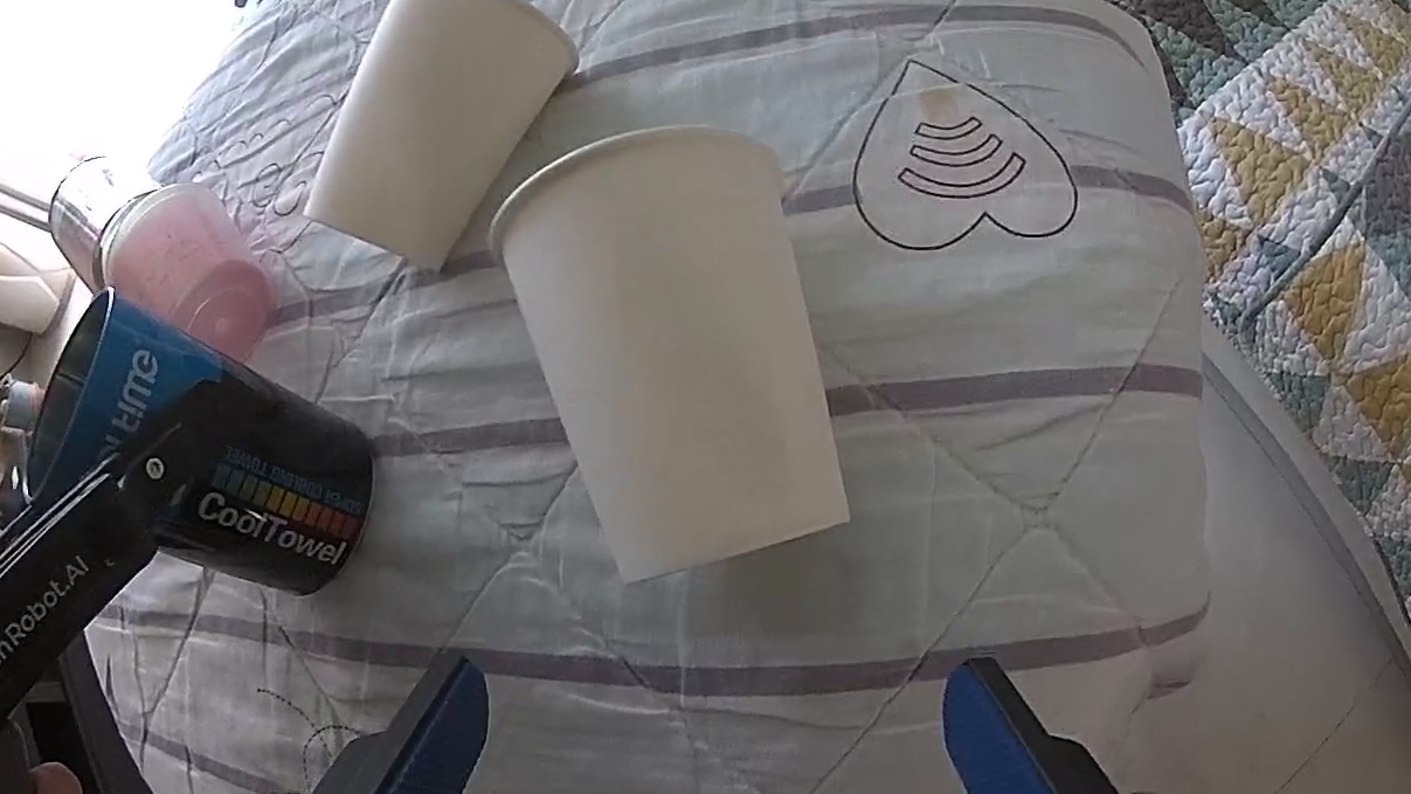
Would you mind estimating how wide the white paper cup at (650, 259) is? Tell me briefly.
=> The breadth of the white paper cup at (650, 259) is about 0.059 m.
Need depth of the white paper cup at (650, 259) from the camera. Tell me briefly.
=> The camera sees the white paper cup at (650, 259) at a depth of 0.140 m.
